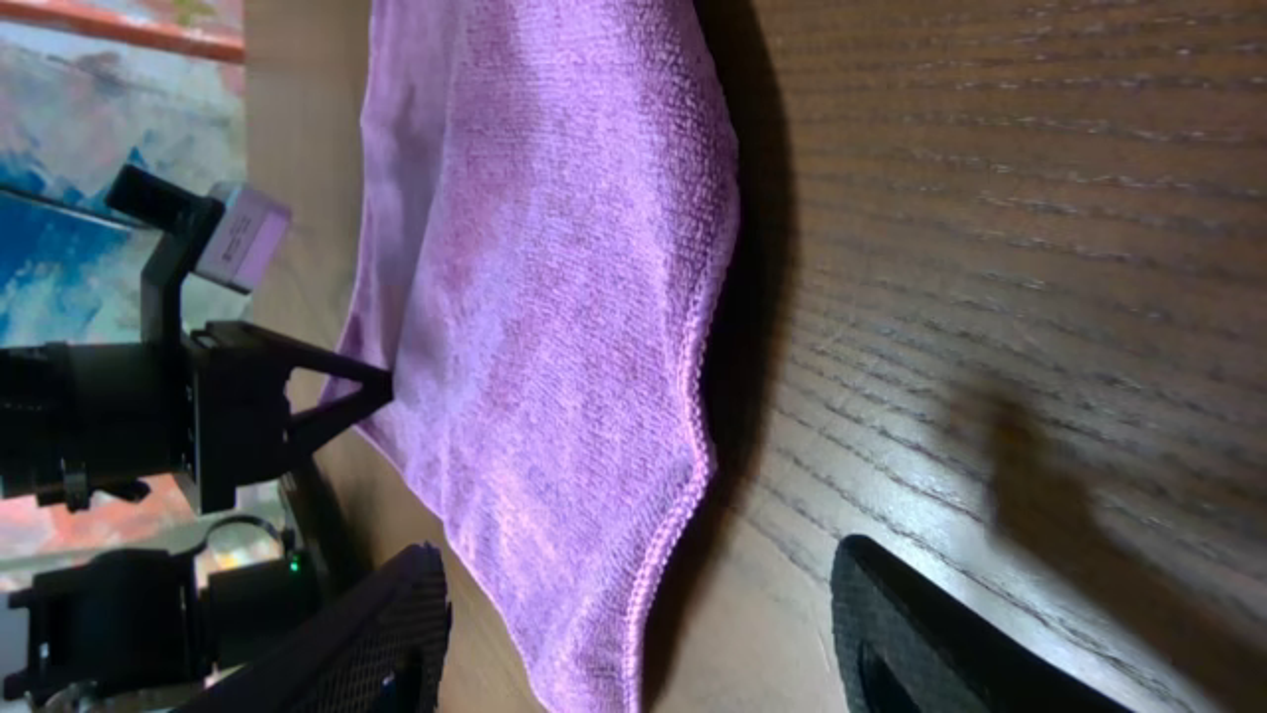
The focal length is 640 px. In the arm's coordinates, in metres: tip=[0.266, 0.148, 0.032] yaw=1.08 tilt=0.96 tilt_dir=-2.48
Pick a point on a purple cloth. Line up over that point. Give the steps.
Purple cloth: at (551, 224)
Spot straight below the gripper: (825, 522)
Error right in the image ≈ -0.094 m
Error up in the image ≈ 0.064 m
Image right, in the arm's axes = (cos(yaw), sin(yaw)) = (cos(1.08), sin(1.08)) = (0.471, 0.882)
Image up, in the arm's axes = (-sin(yaw), cos(yaw)) = (-0.882, 0.471)
Move = error right × image right + error up × image up = -0.094 × (0.471, 0.882) + 0.064 × (-0.882, 0.471) = (-0.101, -0.053) m
Target = tip + move = (0.266, 0.148) + (-0.101, -0.053) = (0.165, 0.095) m
Length of the move = √((-0.101)² + (-0.053)²) = 0.114 m
Lined up already (within 0.02 m)? 0.114 ≥ 0.02, so no
